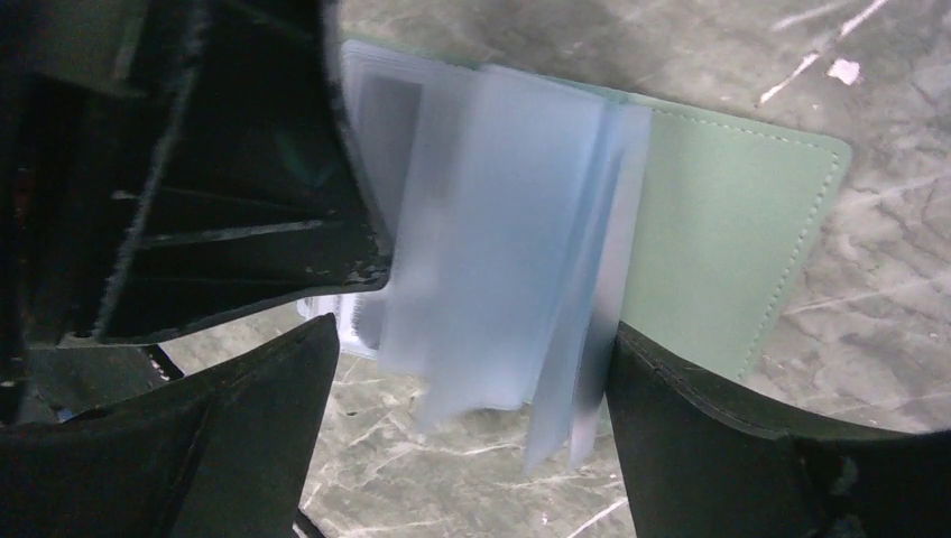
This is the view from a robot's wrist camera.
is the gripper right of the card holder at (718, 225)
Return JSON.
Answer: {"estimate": false}
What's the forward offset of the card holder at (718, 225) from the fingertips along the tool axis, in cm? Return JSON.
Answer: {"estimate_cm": 2.4}
